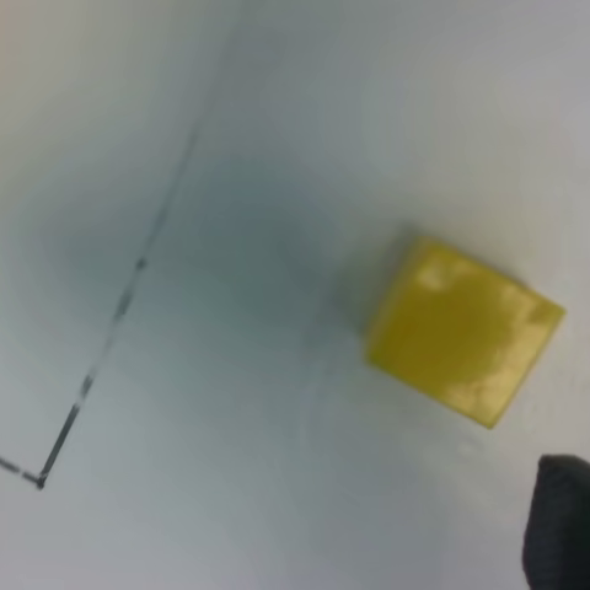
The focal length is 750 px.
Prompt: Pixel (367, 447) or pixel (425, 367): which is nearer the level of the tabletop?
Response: Pixel (367, 447).

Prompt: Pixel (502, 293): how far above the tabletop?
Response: 21 mm.

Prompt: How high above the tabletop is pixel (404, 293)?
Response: 19 mm.

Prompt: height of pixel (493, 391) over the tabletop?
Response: 21 mm.

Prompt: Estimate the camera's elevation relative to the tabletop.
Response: 248 mm.

